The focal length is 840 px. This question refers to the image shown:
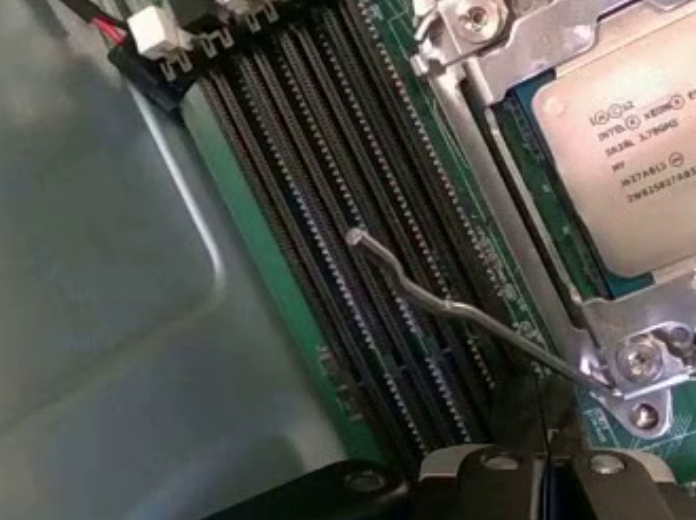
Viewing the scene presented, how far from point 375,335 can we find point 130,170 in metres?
0.058

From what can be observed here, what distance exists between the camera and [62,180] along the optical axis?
0.494ft

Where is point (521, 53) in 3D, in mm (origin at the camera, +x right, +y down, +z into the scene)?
(30, -36, 141)

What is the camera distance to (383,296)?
0.171 metres

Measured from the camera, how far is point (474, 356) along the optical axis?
167 millimetres

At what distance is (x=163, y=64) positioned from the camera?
162 millimetres

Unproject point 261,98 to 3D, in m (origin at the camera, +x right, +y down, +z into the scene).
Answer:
(-0.017, -0.033, 0.168)

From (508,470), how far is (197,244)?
89 mm

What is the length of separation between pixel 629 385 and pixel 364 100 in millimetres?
74

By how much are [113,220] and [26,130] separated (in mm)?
21

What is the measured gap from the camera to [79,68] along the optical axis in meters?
0.164

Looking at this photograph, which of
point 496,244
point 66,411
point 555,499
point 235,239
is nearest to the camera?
point 555,499

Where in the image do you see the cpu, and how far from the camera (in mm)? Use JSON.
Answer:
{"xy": [694, 134], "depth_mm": 134}

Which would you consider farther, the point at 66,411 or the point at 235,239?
the point at 235,239

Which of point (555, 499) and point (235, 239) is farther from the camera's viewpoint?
point (235, 239)

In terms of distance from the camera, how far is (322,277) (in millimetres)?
175

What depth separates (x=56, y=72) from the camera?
158 mm

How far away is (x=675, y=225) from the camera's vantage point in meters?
0.139

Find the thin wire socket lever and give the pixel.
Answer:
(432, 303)
